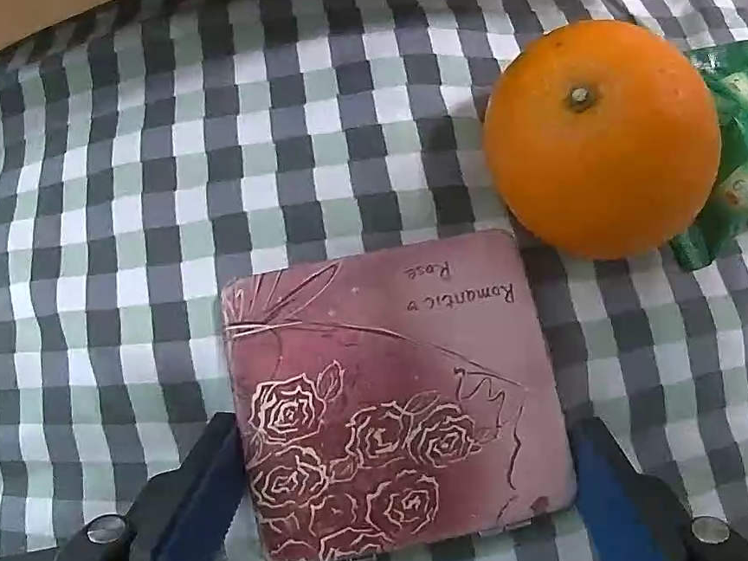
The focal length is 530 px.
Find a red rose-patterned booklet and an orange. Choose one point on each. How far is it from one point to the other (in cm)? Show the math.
Red rose-patterned booklet: at (395, 390), depth ~ 12.9 cm
Orange: at (602, 129), depth ~ 12.1 cm
Difference across the image ~ 8.2 cm
Depth difference = 12.9 - 12.1 = 0.8 cm
Distance = sqrt(difference across the image**2 + depth difference**2) = sqrt(8.2**2 + 0.8**2) = 8.2 cm
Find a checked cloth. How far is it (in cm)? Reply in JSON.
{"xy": [68, 203], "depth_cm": 16.5}
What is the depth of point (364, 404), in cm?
12.8
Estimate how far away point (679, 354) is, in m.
0.153
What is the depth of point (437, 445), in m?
0.126
